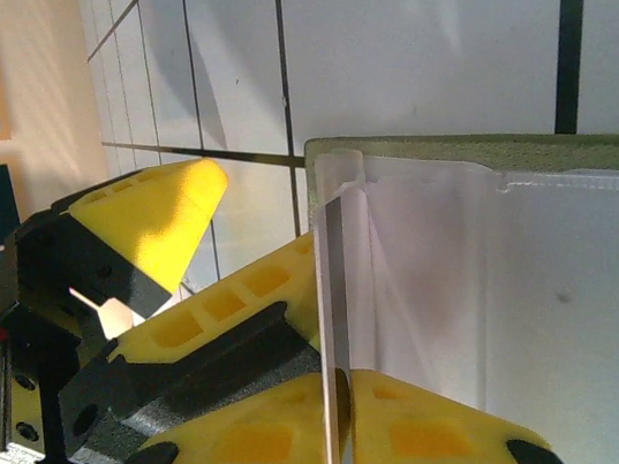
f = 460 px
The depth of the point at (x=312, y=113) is 14.4 cm.
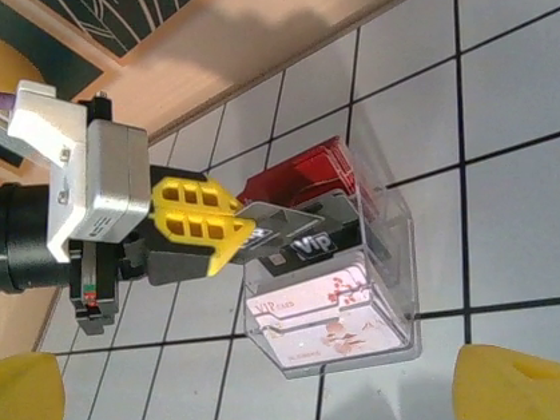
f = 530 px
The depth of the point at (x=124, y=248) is 26.6 cm.
